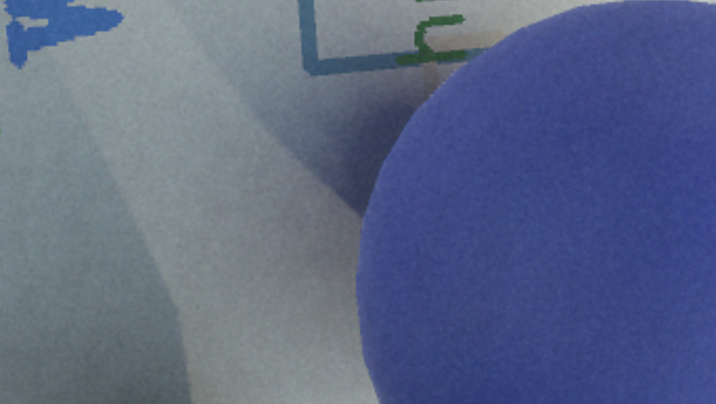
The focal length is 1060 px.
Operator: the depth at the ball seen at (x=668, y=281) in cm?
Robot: 9.3 centimetres
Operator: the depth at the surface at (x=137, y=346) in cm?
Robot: 14.7 centimetres
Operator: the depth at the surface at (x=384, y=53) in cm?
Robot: 14.7 centimetres
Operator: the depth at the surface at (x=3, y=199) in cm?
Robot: 13.9 centimetres
